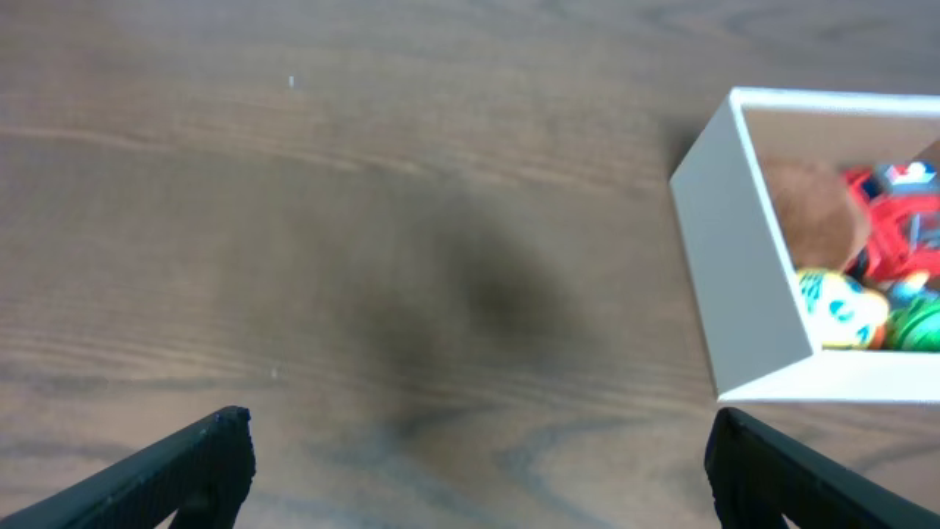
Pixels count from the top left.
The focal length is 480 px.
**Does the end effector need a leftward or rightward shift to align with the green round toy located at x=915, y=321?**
Pretty sure it's right.

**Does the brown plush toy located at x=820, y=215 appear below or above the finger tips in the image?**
In the image, the brown plush toy located at x=820, y=215 is above the finger tips.

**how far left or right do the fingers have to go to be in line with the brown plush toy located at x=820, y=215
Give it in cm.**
Probably 21.9 centimeters to the right.

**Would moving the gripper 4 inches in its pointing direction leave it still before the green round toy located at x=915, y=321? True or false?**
True

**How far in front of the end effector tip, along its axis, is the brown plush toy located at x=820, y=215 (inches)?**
The brown plush toy located at x=820, y=215 is 8.4 inches ahead.

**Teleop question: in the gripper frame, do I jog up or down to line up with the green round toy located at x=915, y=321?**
For pointing at the green round toy located at x=915, y=321, the required vertical shift in the end effector's frame is down.

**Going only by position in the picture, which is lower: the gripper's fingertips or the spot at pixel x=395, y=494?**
In the picture, the spot at pixel x=395, y=494 appears lower than the gripper's fingertips.

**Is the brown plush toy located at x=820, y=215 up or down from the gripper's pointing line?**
For pointing at the brown plush toy located at x=820, y=215, the required vertical shift in gripper coordinates is down.

